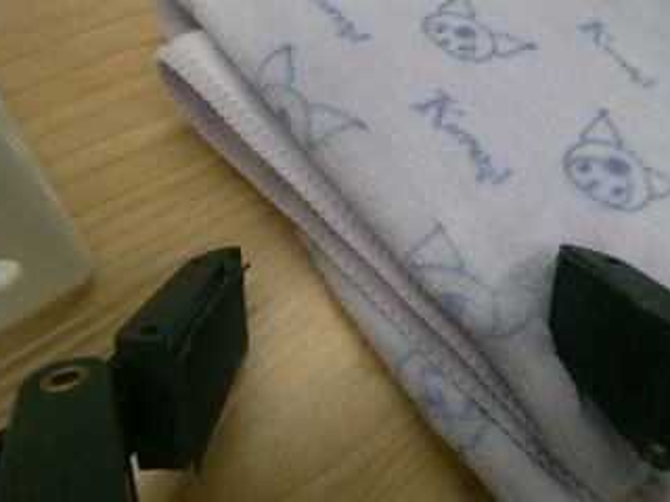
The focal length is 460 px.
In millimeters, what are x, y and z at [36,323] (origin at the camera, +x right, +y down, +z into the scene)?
(-66, 16, 103)

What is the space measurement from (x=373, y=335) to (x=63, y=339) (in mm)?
68

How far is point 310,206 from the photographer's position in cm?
10.2

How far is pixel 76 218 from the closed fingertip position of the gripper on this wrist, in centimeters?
7.9

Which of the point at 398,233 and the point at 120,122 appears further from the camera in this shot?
the point at 120,122

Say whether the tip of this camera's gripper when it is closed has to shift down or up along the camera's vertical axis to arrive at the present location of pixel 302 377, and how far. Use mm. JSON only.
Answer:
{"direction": "down", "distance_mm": 21}

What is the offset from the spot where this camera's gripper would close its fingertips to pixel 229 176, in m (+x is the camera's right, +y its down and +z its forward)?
(-0.042, -0.028, 0.010)

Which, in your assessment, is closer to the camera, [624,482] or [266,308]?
[624,482]

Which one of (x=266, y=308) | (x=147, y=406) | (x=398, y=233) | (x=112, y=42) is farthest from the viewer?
(x=112, y=42)

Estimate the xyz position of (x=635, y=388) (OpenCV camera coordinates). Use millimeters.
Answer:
(44, 20, 65)

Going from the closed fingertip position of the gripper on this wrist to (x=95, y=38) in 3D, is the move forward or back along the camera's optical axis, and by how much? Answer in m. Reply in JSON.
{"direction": "forward", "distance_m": 0.027}

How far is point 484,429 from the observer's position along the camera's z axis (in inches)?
3.49

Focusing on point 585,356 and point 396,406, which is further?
point 396,406

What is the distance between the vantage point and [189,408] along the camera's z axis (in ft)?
0.219

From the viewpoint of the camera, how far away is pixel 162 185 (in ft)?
0.396

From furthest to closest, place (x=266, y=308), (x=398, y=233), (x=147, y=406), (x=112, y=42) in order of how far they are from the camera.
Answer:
(x=112, y=42) → (x=266, y=308) → (x=398, y=233) → (x=147, y=406)

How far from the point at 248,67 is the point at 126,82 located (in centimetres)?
5.2

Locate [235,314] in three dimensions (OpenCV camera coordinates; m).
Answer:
(-0.019, 0.012, 0.087)

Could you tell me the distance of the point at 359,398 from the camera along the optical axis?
0.333 ft

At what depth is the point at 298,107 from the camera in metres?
0.097

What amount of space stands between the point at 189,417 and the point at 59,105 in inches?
4.16

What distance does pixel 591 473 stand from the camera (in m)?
0.073

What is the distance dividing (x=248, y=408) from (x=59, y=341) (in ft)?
0.145

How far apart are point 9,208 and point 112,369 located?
0.107 ft

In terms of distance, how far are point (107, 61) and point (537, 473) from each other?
0.154 metres

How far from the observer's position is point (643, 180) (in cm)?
9.2

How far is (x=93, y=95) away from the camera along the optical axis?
0.131 metres
